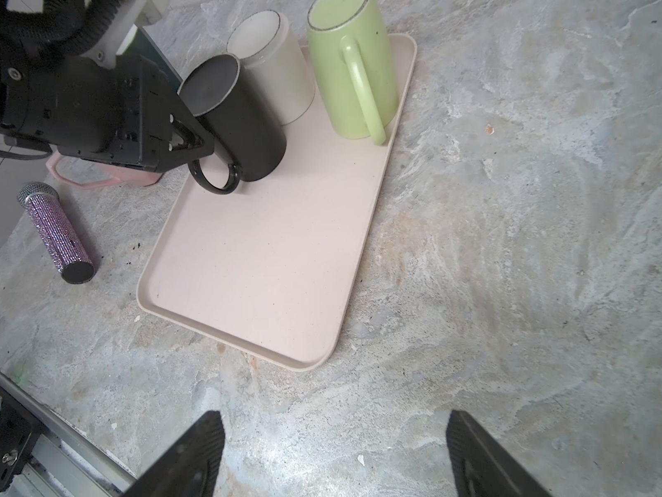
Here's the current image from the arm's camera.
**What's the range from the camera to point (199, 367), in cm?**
approx. 28.8 cm

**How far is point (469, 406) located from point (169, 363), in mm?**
approx. 302 mm

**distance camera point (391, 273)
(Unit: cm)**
approx. 25.9 cm

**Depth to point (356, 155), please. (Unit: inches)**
approx. 12.7 in

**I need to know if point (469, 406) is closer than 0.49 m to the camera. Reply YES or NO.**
YES

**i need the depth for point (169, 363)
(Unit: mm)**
approx. 303 mm

